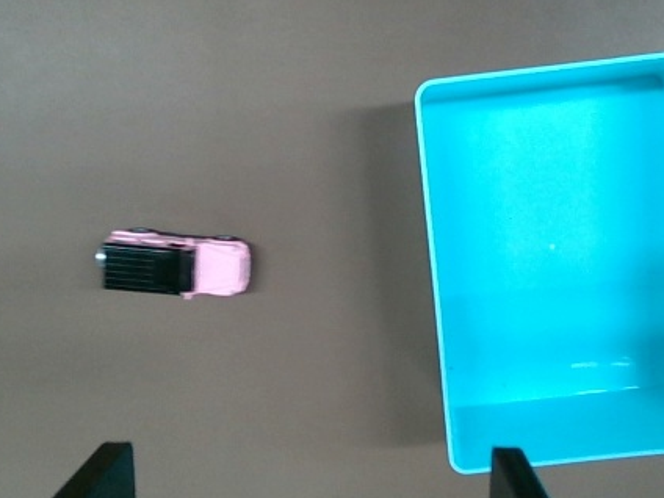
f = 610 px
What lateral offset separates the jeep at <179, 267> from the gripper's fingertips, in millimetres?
Roughly 147 millimetres to the left for the jeep at <179, 267>.
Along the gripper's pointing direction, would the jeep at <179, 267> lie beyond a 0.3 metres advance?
yes
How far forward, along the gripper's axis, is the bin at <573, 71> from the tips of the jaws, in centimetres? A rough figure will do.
30 centimetres ahead.
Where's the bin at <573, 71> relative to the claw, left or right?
Pretty sure it's right.
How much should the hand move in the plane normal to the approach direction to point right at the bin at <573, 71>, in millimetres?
To center the bin at <573, 71> on the tool axis, the gripper moves 172 millimetres to the right and 148 millimetres up.
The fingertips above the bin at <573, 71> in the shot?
No.
